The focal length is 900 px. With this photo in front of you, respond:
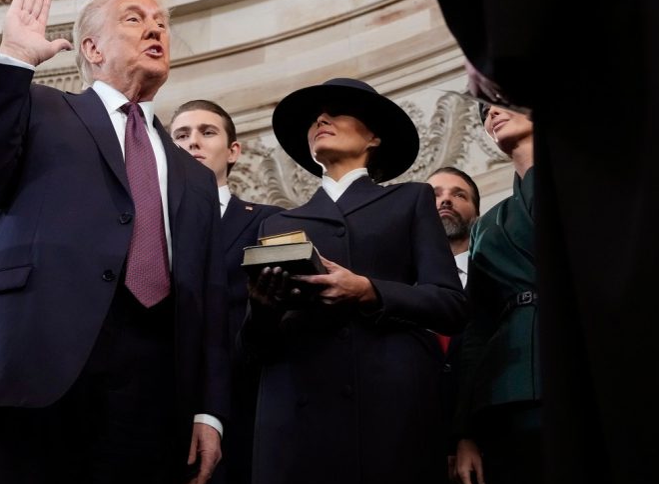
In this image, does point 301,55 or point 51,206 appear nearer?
point 51,206

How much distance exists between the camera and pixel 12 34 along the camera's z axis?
1.96 meters

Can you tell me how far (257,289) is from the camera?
209 centimetres

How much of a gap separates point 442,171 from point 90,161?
2.24 metres

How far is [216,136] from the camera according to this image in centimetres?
349

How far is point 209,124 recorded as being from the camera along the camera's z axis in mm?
3503

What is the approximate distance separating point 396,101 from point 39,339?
13.0 feet

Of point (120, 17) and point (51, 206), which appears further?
point (120, 17)

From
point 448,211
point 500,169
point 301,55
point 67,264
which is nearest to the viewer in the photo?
point 67,264

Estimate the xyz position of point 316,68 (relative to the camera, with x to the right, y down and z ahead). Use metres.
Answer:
(-0.09, -1.15, 5.95)

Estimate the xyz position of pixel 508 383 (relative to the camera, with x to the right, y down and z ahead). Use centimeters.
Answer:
(42, 33, 208)

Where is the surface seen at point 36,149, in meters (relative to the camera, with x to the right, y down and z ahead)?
(-0.66, -0.21, 2.03)

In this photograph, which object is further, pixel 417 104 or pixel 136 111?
pixel 417 104

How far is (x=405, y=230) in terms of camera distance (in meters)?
2.45

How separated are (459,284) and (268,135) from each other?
3773 millimetres

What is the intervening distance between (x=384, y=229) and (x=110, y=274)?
32.2 inches

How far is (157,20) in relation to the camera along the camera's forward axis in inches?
97.4

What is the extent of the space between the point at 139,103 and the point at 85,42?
0.26 meters

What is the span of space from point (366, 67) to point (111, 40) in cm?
347

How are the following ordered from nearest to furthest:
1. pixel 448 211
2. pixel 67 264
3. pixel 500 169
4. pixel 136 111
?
pixel 67 264
pixel 136 111
pixel 448 211
pixel 500 169

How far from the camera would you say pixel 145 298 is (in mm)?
1961

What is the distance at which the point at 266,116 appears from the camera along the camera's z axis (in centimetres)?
597

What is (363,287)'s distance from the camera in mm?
2132
